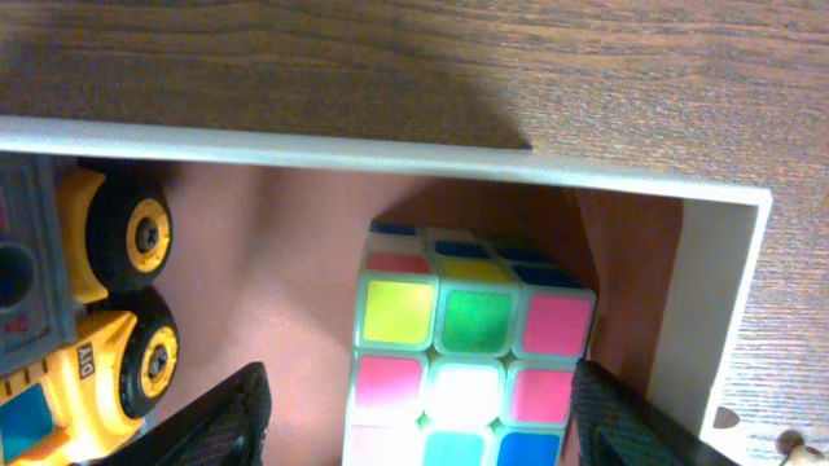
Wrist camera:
Moving the gripper 51 mm ahead, are its fingertips carried past the yellow toy truck?
[a] Yes [b] No
Answer: a
Closer to the gripper's fingertips: the multicoloured puzzle cube near (473, 319) or the yellow disc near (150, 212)?
[a] the multicoloured puzzle cube [b] the yellow disc
Answer: a
Would the yellow toy truck have to move left to line up with the gripper?
[a] Yes [b] No
Answer: b
